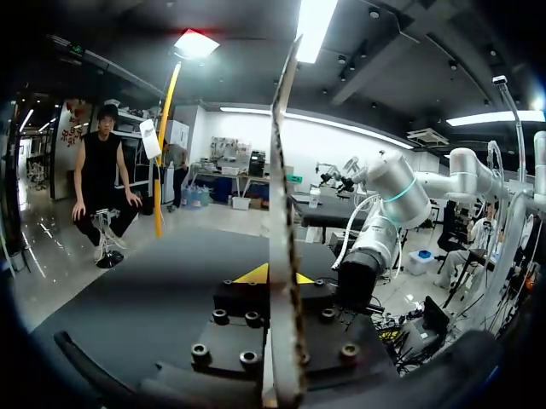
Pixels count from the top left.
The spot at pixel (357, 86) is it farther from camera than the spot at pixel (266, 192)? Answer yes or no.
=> No.
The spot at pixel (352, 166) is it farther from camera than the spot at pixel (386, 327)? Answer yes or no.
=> Yes.
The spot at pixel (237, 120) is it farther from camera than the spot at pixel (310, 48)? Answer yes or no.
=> Yes.
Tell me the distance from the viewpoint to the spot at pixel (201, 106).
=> Maybe 14.2ft.
